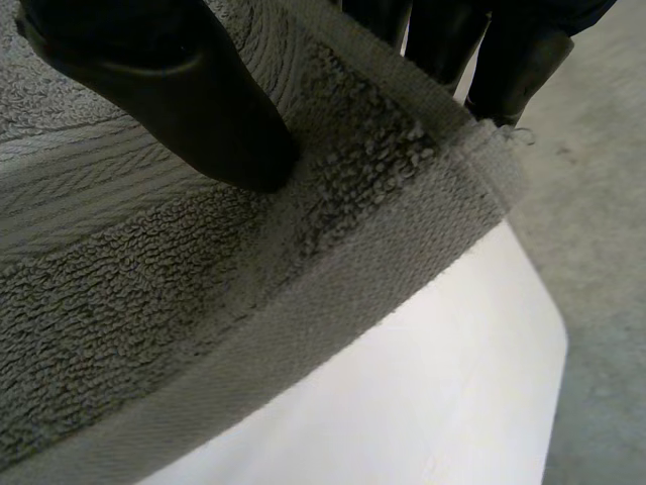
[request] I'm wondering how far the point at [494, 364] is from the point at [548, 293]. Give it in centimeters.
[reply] Approx. 23.9 cm
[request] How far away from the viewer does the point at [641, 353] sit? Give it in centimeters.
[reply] Approx. 53.4 cm
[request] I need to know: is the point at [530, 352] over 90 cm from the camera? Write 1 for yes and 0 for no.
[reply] 0
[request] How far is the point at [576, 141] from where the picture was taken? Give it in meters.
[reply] Approx. 0.499 m
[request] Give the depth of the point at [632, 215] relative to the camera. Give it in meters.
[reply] Approx. 0.490 m
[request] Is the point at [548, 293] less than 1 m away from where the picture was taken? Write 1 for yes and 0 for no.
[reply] 1
